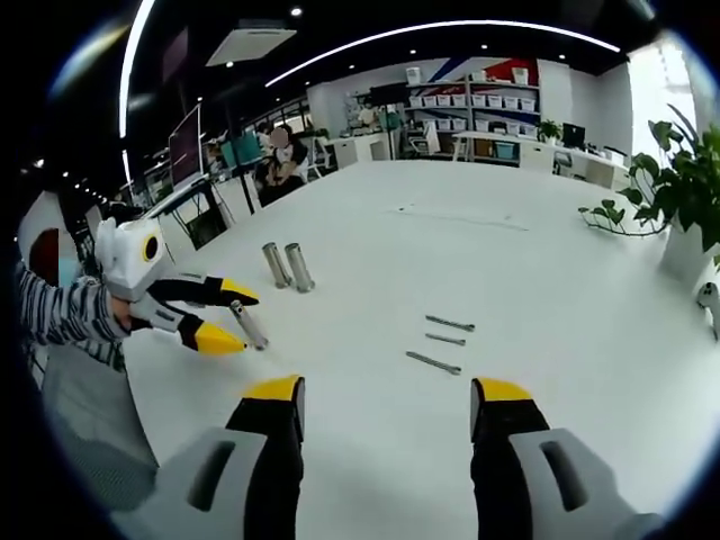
Where along the depth axis is the point at (237, 159), counting from the camera? 145.6 cm
Of the point at (402, 419) and the point at (485, 150), is the latter farther from the camera? yes
Report the point-to-point distance between the point at (263, 222) and the point at (471, 232). 50.5 cm
I need to know which is nearer the camera, the point at (263, 222) or the point at (291, 284). the point at (291, 284)
The point at (471, 232) is less than 20 cm from camera, true? no
Depth of the point at (412, 311) from the viewer? 25.1 cm
